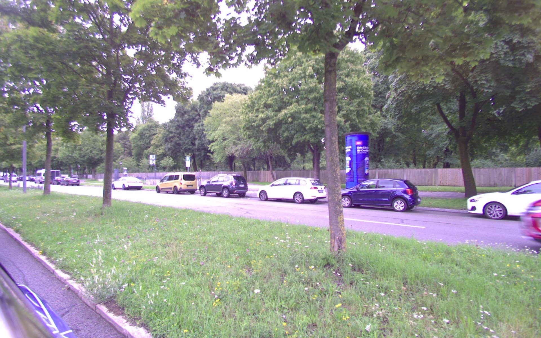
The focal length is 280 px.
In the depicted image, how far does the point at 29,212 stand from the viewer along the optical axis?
30.2 ft

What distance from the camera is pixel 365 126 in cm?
2340

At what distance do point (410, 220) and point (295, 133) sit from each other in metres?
13.4

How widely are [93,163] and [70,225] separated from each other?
62.7m

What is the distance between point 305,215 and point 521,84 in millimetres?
10426

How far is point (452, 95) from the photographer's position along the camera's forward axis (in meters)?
12.3

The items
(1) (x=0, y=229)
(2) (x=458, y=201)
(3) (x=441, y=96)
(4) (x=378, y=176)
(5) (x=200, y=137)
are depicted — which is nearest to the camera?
(1) (x=0, y=229)

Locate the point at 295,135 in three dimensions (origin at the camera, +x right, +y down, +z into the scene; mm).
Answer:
(2400, -2618, 23041)

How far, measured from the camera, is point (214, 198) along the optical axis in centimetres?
1978

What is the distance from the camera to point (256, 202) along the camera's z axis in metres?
16.8

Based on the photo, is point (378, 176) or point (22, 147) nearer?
point (22, 147)

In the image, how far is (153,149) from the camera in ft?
230

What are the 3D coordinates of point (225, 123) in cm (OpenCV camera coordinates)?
(-605, -644, 4195)

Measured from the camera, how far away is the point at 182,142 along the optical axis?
6165 cm

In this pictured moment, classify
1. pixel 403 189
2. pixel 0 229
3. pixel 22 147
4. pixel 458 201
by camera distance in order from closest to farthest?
pixel 0 229 < pixel 403 189 < pixel 458 201 < pixel 22 147

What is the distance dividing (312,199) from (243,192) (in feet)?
20.8

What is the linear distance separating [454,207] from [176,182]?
19.5 meters

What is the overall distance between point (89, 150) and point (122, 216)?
59161mm

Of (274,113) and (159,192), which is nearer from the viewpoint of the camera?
(274,113)

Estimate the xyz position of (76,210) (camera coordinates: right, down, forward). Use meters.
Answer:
(-6.09, 1.34, 9.01)

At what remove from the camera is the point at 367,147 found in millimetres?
16876

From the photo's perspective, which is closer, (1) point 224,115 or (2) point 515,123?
(2) point 515,123

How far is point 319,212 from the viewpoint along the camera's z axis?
38.0ft
